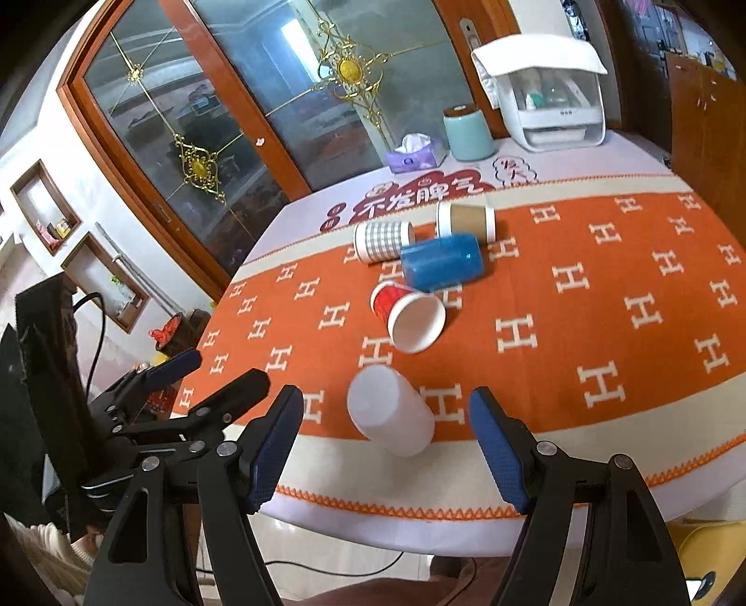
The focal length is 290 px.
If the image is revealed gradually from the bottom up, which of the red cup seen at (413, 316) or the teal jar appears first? the red cup
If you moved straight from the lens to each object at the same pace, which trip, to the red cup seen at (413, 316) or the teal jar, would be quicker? the red cup
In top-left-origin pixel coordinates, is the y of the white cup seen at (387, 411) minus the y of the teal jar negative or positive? positive
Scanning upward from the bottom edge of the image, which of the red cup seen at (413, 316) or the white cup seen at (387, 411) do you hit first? the white cup
